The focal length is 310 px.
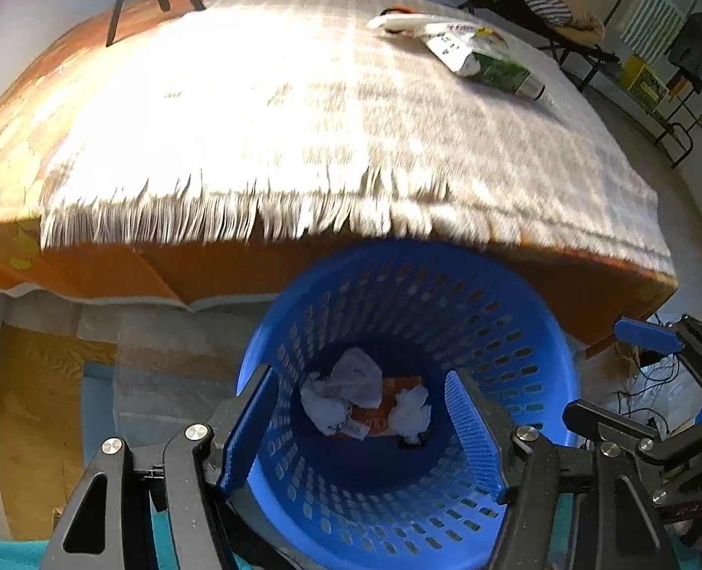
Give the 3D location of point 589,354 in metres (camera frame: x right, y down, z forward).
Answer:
(0.428, 0.122, 0.425)

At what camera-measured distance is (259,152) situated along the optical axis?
163mm

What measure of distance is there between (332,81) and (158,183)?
147 millimetres

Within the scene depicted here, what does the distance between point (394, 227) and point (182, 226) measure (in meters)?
0.11

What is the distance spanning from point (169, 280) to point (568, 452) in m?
0.28

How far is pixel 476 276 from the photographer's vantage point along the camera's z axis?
0.24m

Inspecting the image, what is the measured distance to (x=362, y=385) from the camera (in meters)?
0.37

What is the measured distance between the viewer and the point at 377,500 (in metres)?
0.28

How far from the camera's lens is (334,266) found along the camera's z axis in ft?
0.65

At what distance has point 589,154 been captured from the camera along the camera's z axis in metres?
0.24

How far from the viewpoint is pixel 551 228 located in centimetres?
18.6

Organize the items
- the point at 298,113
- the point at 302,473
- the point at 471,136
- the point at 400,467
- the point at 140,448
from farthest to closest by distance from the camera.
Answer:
the point at 400,467
the point at 302,473
the point at 471,136
the point at 298,113
the point at 140,448

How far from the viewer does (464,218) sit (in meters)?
0.17

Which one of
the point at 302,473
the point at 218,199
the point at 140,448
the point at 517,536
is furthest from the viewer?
the point at 302,473

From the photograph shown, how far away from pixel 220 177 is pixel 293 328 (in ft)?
0.37

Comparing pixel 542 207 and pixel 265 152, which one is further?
pixel 542 207

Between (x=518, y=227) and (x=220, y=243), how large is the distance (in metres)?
0.20

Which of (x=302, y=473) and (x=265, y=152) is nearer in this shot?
(x=265, y=152)

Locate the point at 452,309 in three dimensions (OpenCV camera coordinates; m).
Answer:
(0.099, 0.023, 0.291)

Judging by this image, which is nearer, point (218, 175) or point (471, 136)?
point (218, 175)

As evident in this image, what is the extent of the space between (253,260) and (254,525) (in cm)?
36.4

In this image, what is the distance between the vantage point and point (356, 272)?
21.8 centimetres

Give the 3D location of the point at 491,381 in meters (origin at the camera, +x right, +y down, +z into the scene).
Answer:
(0.149, 0.102, 0.293)
